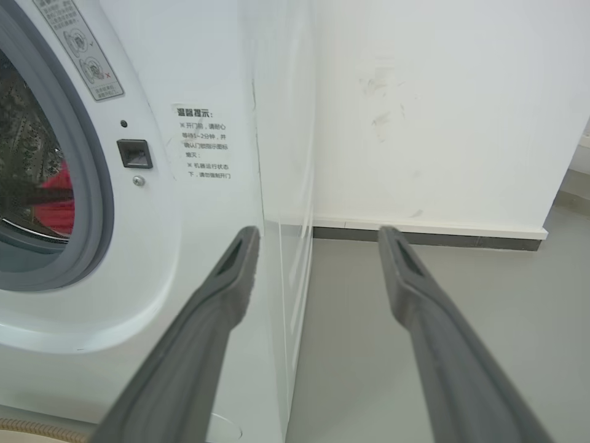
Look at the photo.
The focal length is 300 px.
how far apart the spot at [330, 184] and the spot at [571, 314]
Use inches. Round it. 26 inches
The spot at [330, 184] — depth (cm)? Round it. 86 centimeters
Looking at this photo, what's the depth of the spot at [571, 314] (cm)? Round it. 66 centimeters
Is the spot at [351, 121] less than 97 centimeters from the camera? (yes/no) Yes
